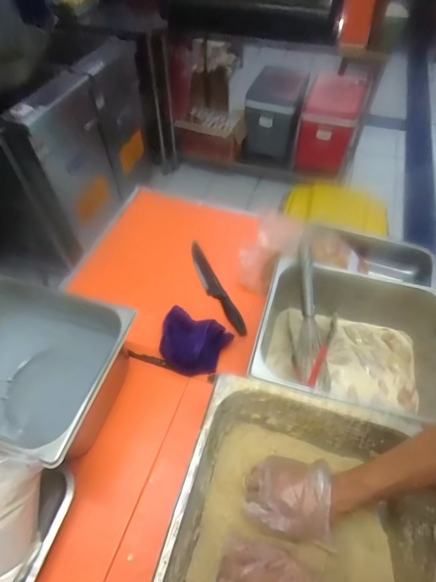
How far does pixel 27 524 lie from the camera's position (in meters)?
0.494

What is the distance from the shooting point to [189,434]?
0.638m

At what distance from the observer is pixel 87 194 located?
60.13 inches

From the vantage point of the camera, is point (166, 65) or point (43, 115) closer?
point (43, 115)

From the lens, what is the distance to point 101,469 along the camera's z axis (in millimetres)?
582

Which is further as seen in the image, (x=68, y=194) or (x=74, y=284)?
(x=68, y=194)

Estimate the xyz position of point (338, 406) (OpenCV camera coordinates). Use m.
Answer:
(0.173, 0.166, 0.499)

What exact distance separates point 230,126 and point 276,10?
708 millimetres

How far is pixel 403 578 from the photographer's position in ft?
1.531

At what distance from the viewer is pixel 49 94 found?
1398 mm

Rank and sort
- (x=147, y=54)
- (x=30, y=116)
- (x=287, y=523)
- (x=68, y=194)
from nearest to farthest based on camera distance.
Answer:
(x=287, y=523)
(x=30, y=116)
(x=68, y=194)
(x=147, y=54)

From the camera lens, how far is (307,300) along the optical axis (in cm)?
62.6

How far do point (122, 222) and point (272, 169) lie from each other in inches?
64.96

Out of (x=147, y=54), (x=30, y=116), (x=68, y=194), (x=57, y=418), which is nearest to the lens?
(x=57, y=418)

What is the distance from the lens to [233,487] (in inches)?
21.71

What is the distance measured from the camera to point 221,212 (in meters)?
0.991

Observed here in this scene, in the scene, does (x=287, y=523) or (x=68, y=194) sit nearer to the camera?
(x=287, y=523)

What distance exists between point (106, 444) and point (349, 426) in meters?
0.402

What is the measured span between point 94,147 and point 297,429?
1.505m

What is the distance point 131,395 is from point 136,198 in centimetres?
57.9

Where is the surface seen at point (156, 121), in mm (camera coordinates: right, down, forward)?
(-351, -969, 1982)

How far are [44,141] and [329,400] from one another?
1310 mm

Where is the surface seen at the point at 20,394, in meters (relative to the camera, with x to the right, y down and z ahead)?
(-0.345, 0.181, 0.607)
